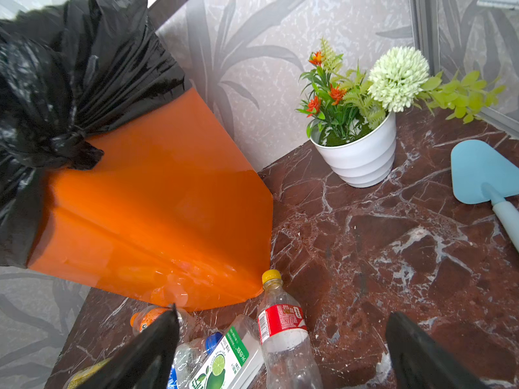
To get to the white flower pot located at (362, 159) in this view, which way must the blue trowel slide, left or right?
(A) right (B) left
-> (B)
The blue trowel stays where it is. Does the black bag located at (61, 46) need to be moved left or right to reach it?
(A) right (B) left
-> (A)
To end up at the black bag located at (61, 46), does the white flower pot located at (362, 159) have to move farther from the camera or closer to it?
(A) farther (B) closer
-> (B)
